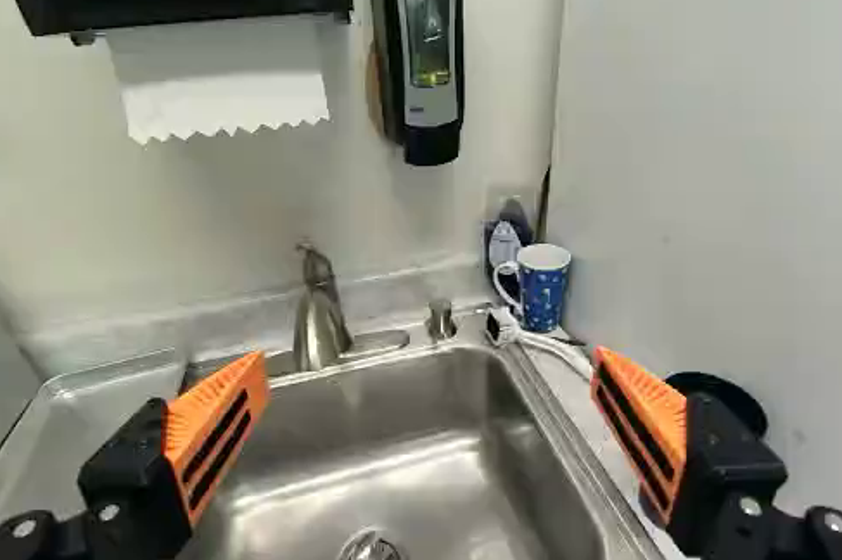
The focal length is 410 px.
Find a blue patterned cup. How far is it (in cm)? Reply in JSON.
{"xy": [545, 284], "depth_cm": 67.6}
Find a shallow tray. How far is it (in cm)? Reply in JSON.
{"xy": [73, 438], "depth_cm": 59.8}
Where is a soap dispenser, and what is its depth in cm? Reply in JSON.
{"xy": [424, 38], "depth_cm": 53.7}
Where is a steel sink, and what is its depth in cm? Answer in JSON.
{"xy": [445, 483], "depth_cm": 71.7}
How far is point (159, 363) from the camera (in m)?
0.719
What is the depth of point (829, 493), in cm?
33.7
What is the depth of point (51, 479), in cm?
53.3
